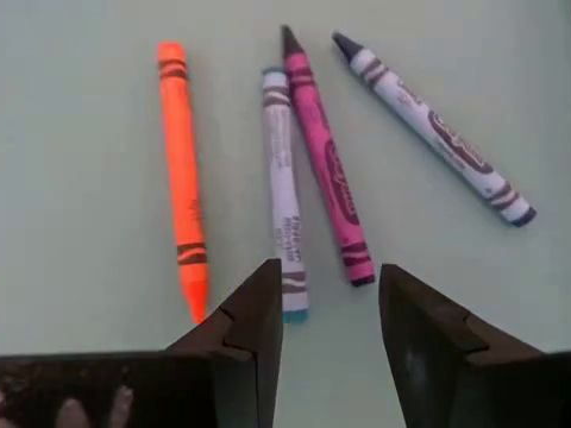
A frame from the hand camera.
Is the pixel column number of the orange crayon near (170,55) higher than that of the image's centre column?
No.
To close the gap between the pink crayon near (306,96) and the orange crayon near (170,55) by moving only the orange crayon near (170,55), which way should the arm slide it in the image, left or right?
Right.
